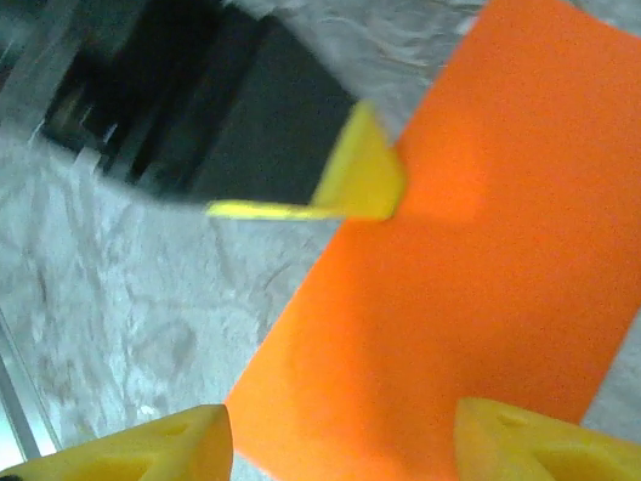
- the orange paper located at <561, 146> lateral offset from the jaws: right by 8.0 cm
- Wrist-cam up/down from the gripper axis toward the orange paper located at <561, 146>: up
- the orange paper located at <561, 146> forward distance from tips along the tool axis: 9.9 cm
